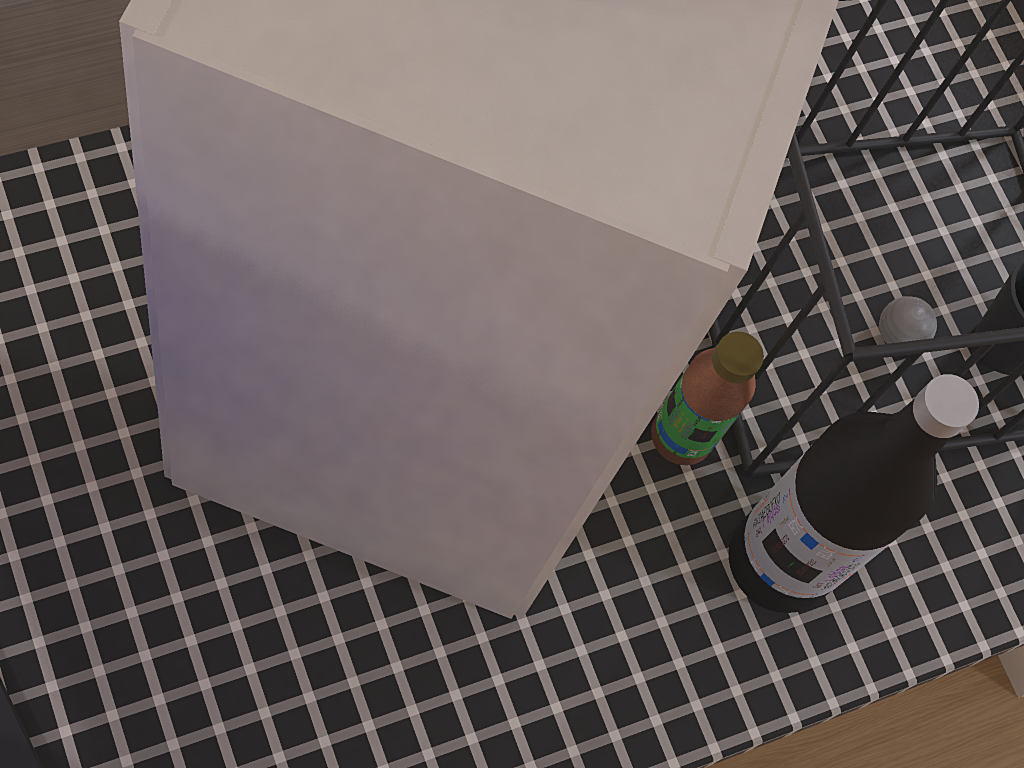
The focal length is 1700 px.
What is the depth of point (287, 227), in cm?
73.9
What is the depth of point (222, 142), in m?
0.692
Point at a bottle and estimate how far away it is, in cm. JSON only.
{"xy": [707, 399], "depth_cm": 109.3}
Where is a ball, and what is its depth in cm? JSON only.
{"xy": [907, 320], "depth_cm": 121.9}
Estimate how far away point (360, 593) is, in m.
1.122
